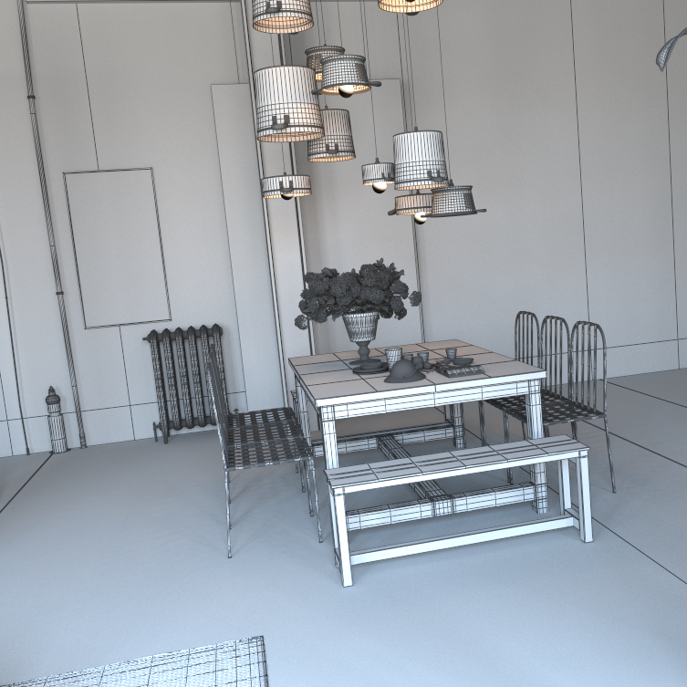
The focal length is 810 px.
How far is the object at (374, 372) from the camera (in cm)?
476.4
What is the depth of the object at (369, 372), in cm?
476.8
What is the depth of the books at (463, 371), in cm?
445.5
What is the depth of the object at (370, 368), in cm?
476.7
